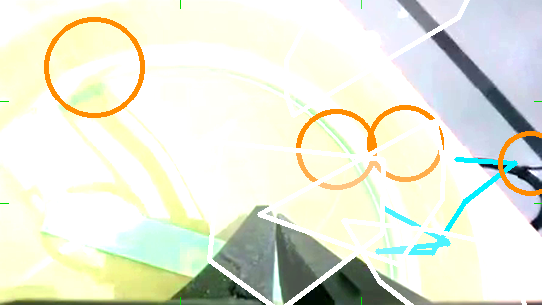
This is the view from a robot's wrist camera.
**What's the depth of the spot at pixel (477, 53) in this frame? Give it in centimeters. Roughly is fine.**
About 136 centimeters

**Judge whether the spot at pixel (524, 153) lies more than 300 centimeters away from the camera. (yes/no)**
No

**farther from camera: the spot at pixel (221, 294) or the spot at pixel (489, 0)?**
The spot at pixel (489, 0)

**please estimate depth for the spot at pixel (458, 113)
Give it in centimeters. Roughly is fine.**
About 128 centimeters

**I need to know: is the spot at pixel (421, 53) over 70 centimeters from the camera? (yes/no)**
Yes

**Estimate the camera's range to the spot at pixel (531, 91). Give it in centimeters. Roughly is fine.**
About 136 centimeters

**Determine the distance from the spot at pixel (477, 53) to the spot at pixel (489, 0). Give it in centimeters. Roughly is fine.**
About 23 centimeters

